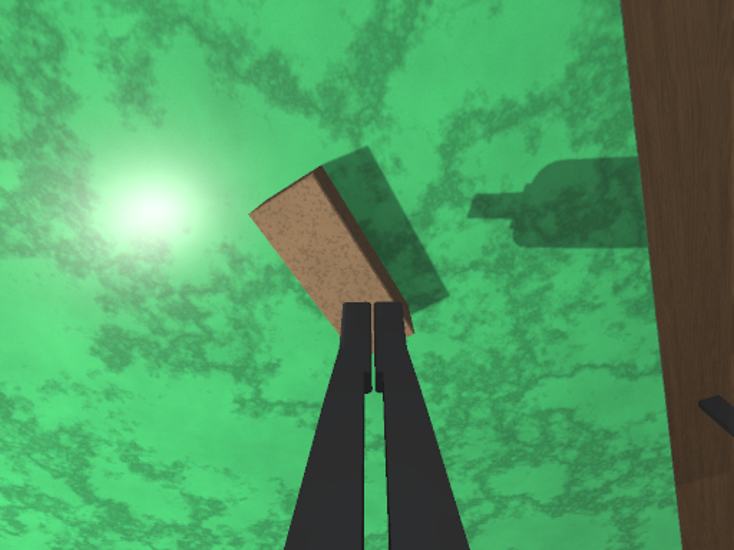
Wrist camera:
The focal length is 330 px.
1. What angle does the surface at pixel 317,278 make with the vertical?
90°
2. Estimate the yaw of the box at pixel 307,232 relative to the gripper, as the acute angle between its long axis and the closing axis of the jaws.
61°
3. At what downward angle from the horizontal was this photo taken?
65°
